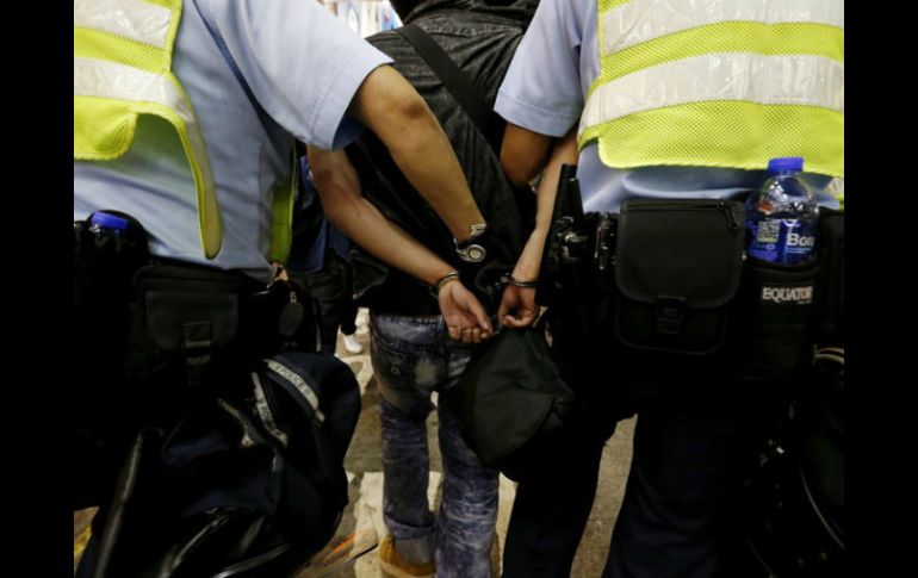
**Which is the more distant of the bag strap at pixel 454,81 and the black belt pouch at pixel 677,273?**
the bag strap

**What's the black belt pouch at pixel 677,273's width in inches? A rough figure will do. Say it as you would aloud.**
six inches

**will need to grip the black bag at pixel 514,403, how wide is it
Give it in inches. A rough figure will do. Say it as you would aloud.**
eight inches

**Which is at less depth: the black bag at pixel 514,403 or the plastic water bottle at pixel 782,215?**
the plastic water bottle

